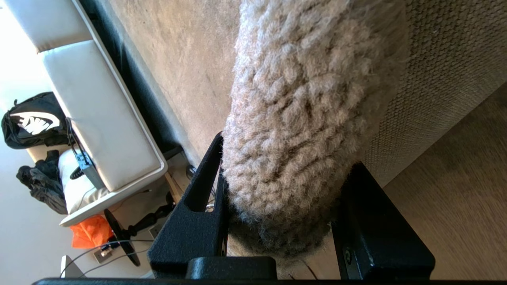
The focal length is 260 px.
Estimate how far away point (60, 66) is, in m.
1.238
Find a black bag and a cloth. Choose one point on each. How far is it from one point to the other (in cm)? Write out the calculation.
Black bag: at (34, 124), depth: about 155.4 cm
Cloth: at (39, 177), depth: about 148.6 cm
Difference across the image: about 33.1 cm
Depth difference = 155.4 - 148.6 = 6.8 cm
Total distance = sqrt(difference across the image^2 + depth difference^2) = sqrt(33.1^2 + 6.8^2) = 33.8 cm
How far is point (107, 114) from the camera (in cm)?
130.8
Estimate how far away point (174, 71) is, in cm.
101.2
